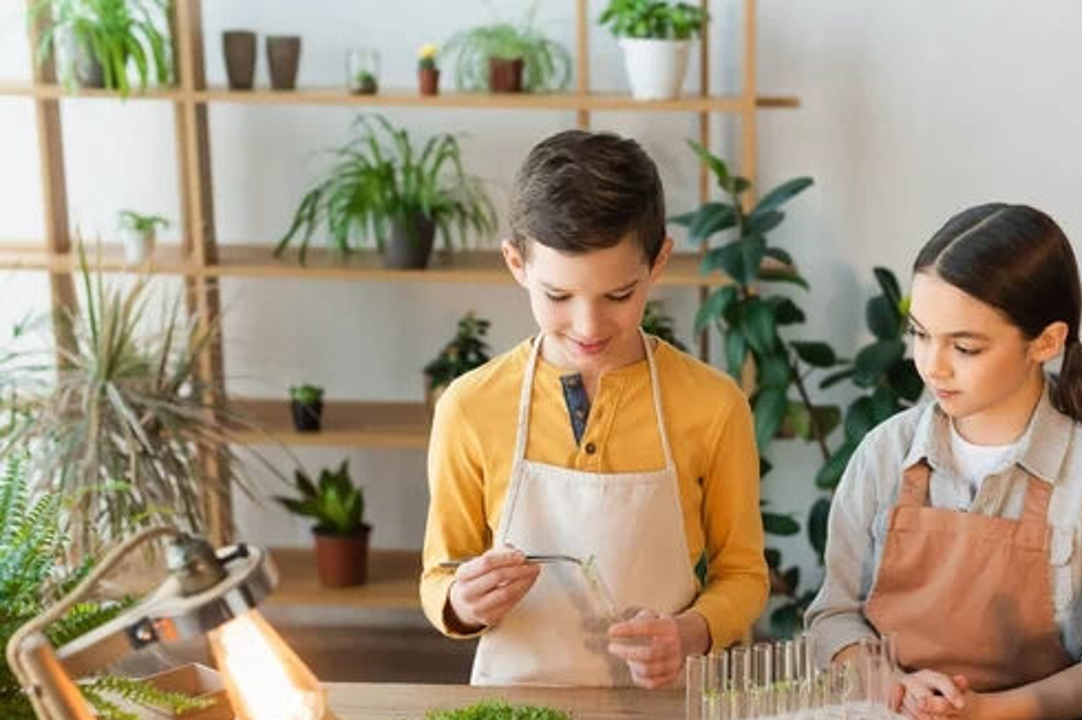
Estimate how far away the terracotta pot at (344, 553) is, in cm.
390.4
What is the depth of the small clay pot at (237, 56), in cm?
373.0
